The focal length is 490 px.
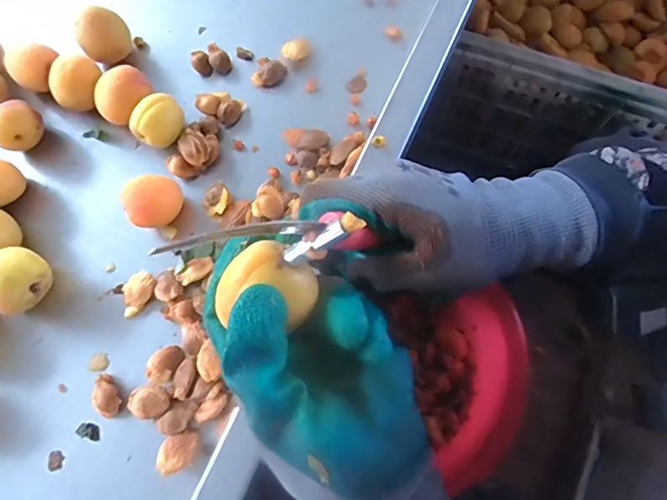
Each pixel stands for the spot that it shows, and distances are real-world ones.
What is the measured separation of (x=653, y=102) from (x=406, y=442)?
53.9 centimetres

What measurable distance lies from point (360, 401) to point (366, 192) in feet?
0.313

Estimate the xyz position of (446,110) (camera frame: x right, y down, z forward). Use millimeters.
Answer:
(176, -219, 748)

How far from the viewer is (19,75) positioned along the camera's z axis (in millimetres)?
404

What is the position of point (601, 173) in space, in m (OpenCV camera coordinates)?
(0.146, -0.042, 0.266)

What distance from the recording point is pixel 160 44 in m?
0.453

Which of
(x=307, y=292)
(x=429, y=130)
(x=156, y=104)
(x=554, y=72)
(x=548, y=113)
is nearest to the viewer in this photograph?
(x=307, y=292)

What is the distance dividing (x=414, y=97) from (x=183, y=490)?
321 millimetres

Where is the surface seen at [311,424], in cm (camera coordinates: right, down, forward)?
(-0.9, 7.1, 21.0)

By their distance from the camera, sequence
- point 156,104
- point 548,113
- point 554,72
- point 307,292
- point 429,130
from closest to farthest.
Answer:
point 307,292 → point 156,104 → point 554,72 → point 548,113 → point 429,130

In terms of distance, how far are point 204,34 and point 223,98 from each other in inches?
3.25

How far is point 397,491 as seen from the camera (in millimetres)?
223

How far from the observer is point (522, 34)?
631mm

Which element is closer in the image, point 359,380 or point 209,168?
point 359,380

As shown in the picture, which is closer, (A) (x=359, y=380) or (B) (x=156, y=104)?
(A) (x=359, y=380)

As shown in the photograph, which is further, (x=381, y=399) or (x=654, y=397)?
(x=654, y=397)

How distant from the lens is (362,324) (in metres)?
0.220

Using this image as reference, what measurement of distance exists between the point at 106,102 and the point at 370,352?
1.011 feet

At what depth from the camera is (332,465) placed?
0.210m

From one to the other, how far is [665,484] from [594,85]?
1.740 feet

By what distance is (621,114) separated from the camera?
61.2 centimetres

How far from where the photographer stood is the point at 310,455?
20.7 cm

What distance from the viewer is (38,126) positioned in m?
0.402
